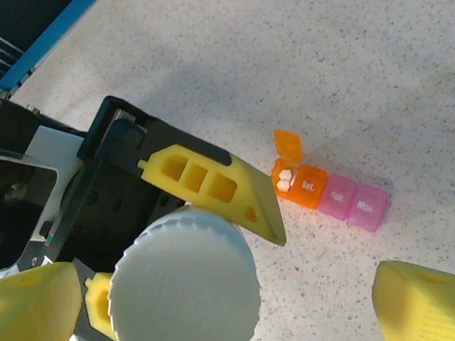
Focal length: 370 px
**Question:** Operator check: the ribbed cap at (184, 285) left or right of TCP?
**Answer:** left

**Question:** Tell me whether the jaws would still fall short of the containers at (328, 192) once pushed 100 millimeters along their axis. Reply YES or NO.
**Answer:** YES

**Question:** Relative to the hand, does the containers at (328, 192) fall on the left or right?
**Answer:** right

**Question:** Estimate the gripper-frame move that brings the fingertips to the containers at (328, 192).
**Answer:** right: 102 millimeters / down: 124 millimeters / forward: 227 millimeters

